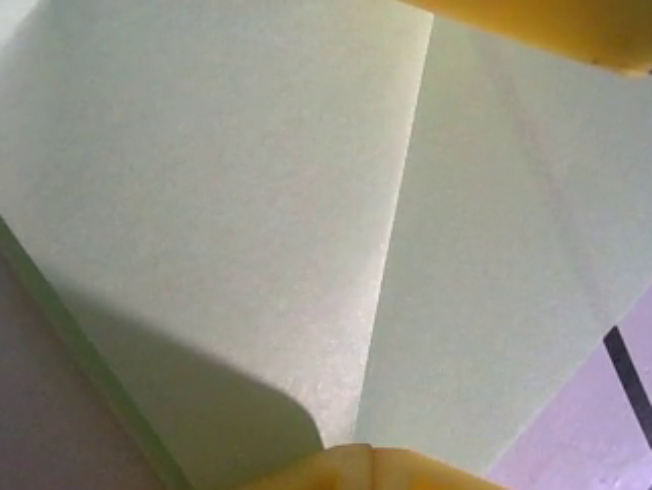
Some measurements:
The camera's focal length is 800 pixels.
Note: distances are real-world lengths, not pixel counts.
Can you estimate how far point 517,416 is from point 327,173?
4.6 cm.
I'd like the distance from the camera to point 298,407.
9.3 cm.
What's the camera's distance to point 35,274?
7.7 cm.
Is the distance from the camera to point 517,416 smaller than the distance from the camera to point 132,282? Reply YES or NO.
NO.
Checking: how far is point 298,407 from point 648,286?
6.7 cm.
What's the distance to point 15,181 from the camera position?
7.5 cm.
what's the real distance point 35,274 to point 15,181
0.9 cm.
